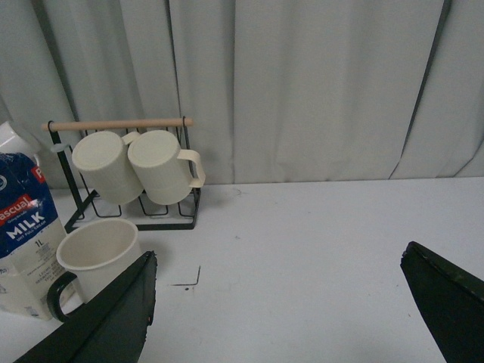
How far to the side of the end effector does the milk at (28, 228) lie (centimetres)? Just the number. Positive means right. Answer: -24.0
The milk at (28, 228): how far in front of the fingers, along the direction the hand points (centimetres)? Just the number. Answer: 17.9
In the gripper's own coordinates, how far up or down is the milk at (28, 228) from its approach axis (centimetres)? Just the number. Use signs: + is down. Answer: 13.2
